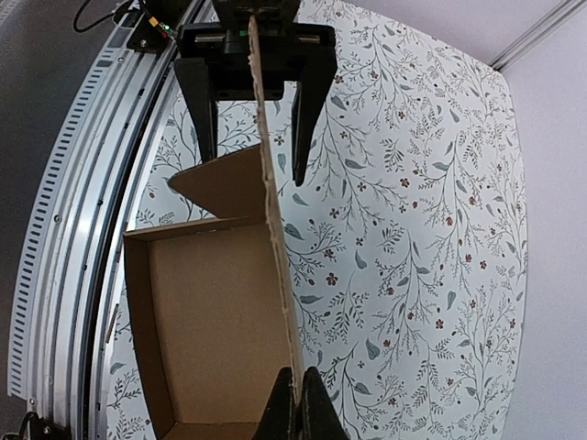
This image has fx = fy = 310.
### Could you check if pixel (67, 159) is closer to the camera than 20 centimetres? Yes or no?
no

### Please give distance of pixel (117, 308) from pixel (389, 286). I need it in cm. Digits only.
38.2

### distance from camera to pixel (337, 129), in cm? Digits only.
47.4

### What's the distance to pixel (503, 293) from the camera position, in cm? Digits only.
48.6

